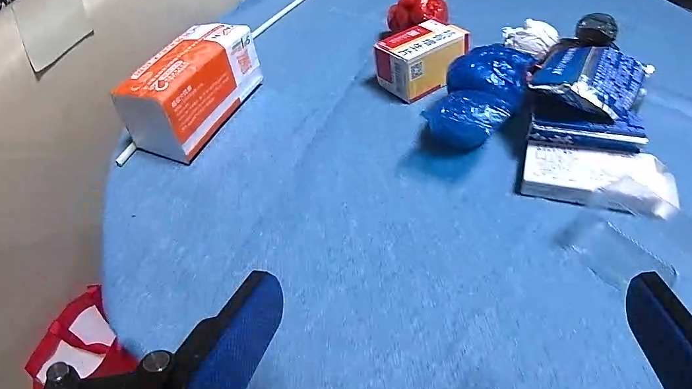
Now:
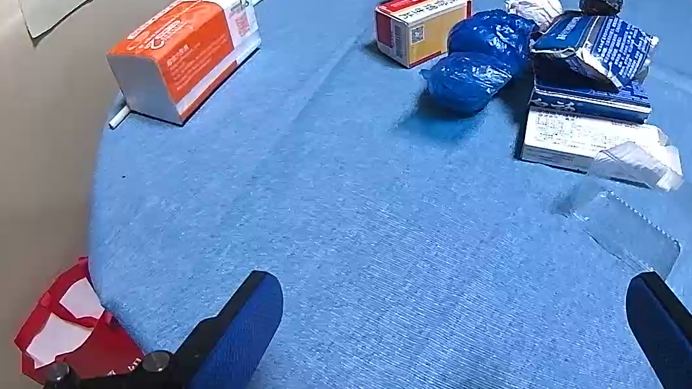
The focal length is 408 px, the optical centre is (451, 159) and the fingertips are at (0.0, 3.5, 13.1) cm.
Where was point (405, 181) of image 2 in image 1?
[409, 220]
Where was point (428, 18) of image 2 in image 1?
[427, 53]
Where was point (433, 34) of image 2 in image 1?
[432, 69]
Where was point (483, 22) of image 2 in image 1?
[481, 59]
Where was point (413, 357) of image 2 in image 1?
out of view
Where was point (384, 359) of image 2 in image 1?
out of view
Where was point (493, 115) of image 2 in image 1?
[492, 149]
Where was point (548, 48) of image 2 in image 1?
[545, 83]
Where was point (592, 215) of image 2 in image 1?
[590, 247]
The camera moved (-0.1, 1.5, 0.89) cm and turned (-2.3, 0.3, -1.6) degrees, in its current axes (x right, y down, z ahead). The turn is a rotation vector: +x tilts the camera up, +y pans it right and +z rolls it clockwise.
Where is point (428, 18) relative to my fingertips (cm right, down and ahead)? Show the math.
Same point in image 1: (427, 53)
Lens distortion: too large to triangulate
Depth by eye ≈ 33.9 cm
Right of the camera ≈ -2.0 cm
Down from the camera ≈ -12.3 cm
From the fingertips = (right, down, depth) - fingertips = (-2.0, -12.3, 33.9) - (0.0, 3.5, 13.1) = (-2.0, -15.8, 20.8) cm
Between the fingers? no
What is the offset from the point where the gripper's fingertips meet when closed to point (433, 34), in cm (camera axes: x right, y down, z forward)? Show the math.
Same point in image 1: (432, 69)
Lens distortion: too large to triangulate
Depth by eye ≈ 35.2 cm
Right of the camera ≈ -1.7 cm
Down from the camera ≈ -11.2 cm
From the fingertips = (right, down, depth) - fingertips = (-1.7, -11.2, 35.2) - (0.0, 3.5, 13.1) = (-1.7, -14.7, 22.1) cm
Between the fingers? no
